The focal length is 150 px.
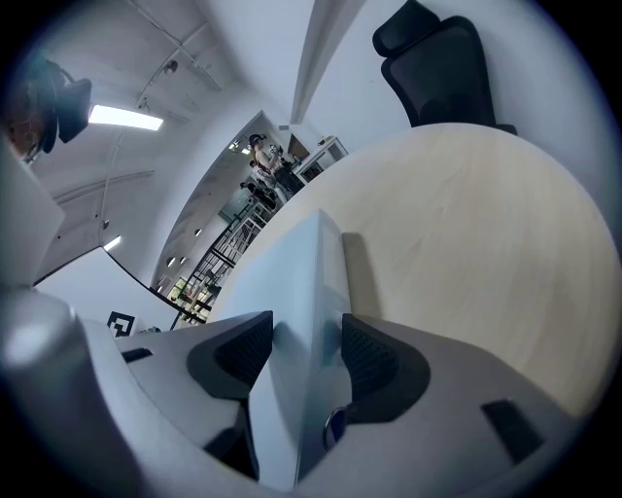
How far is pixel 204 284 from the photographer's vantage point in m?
2.026

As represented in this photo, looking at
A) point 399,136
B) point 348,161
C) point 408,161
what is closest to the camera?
point 408,161

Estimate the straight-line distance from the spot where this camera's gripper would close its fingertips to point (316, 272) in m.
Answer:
0.036

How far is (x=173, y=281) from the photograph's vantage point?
416.0 cm

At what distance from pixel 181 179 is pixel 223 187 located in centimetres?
160.9

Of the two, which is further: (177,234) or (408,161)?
(177,234)

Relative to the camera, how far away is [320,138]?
2321mm

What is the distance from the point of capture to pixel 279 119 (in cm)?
235.0

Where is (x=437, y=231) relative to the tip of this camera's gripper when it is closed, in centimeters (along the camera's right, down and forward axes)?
(14.3, -6.7, 1.8)

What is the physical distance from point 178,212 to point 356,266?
14.350 ft

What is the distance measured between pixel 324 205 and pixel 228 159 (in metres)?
5.155

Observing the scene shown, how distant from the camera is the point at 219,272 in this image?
411.1cm

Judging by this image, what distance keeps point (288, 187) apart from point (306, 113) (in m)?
1.224

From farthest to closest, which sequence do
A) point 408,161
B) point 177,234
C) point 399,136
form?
point 177,234
point 399,136
point 408,161

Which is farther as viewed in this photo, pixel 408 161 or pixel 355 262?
pixel 408 161

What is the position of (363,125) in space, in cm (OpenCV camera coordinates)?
(54.5, -114.5, 113.7)

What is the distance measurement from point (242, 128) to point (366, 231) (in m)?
3.489

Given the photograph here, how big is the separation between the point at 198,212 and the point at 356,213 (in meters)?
5.234

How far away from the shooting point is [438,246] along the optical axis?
0.116 meters

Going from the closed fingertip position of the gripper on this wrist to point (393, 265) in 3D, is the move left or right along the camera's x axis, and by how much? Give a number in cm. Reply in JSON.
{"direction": "right", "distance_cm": 9.8}

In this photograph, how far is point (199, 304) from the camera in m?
1.819

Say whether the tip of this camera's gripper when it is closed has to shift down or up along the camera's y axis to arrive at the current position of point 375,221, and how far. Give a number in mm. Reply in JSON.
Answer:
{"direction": "up", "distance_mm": 89}

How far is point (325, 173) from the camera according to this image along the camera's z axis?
0.631 metres

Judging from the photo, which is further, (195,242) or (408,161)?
(195,242)

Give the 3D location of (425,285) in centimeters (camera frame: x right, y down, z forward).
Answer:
(10.4, 3.6, 10.7)

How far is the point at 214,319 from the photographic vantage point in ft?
1.431

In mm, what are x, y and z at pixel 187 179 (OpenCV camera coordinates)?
(-2732, -1493, 2637)
